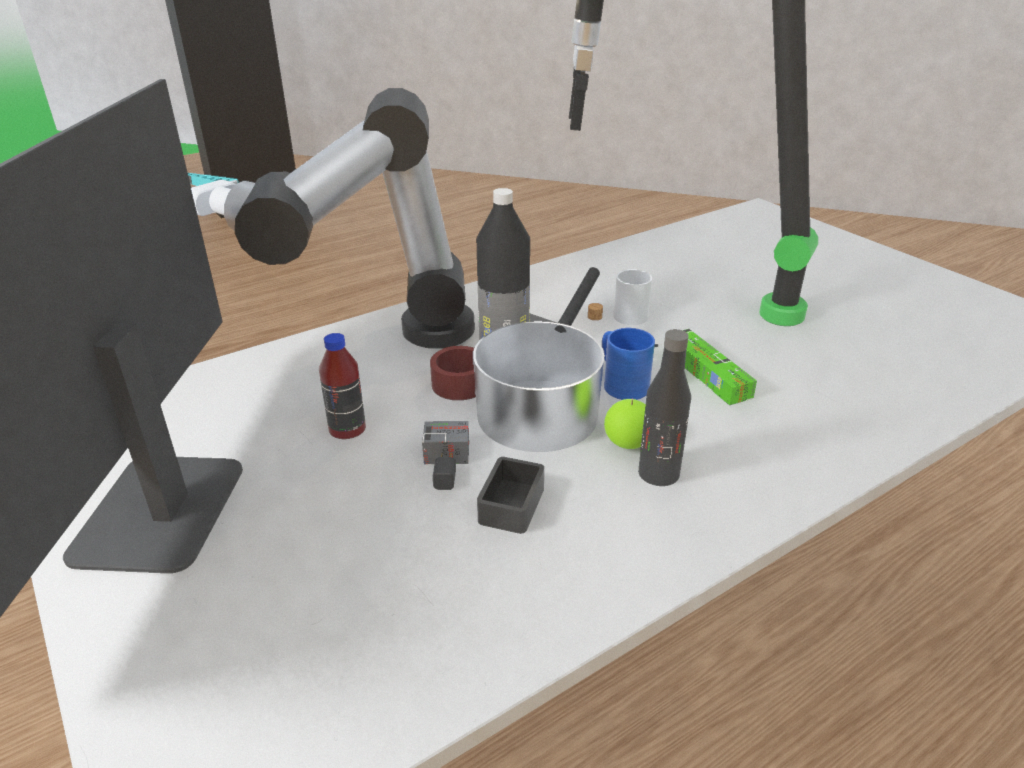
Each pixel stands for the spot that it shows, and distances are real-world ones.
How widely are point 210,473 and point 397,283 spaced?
8.195 ft

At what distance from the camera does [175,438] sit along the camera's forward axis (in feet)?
3.98

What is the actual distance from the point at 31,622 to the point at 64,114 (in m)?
4.77

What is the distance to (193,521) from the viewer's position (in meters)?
1.05

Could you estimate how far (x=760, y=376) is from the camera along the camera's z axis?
1.35m

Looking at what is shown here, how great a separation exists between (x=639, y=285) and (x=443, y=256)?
369 millimetres

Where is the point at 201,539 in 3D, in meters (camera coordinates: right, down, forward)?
(-0.403, 0.202, 1.018)

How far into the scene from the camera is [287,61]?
4809mm

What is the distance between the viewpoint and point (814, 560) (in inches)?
84.17

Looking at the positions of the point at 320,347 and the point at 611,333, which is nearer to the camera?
the point at 611,333

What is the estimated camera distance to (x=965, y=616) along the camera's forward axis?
1.98 m

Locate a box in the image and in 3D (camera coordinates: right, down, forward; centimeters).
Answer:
(718,371), at (34.2, -2.1, 130.0)

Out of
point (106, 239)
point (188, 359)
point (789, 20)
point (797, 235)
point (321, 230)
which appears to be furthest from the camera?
point (321, 230)

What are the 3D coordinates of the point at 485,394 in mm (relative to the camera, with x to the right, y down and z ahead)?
(-40, 16, 1172)

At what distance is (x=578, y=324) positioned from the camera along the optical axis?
150.9 cm

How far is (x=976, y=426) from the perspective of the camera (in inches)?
48.66

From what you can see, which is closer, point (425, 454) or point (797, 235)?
point (425, 454)

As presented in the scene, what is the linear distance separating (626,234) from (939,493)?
2.10 meters
